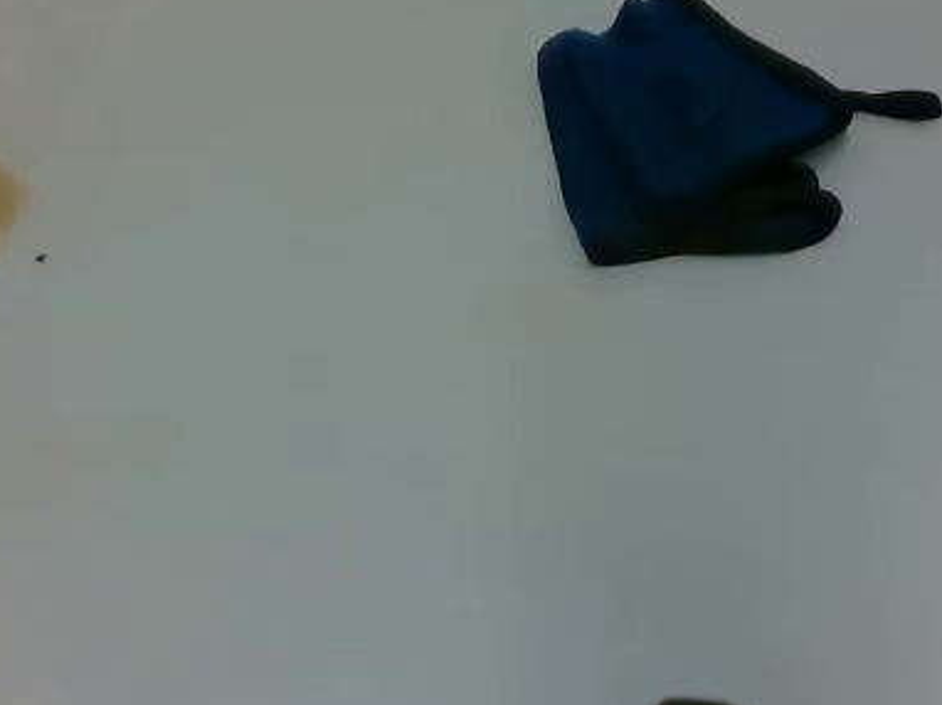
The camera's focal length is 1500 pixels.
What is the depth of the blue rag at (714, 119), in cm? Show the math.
Actual size ≈ 16.0 cm
Opposite edges: (550, 131), (938, 103)
Apparent size = √((938 - 550)² + (131 - 103)²) = 389 px
Distance = focal length × actual size / apparent size = 1500 × 16.0 / 389 = 61.7 cm
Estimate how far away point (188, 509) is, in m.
0.534
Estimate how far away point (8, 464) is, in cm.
54.7
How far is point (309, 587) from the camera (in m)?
0.515
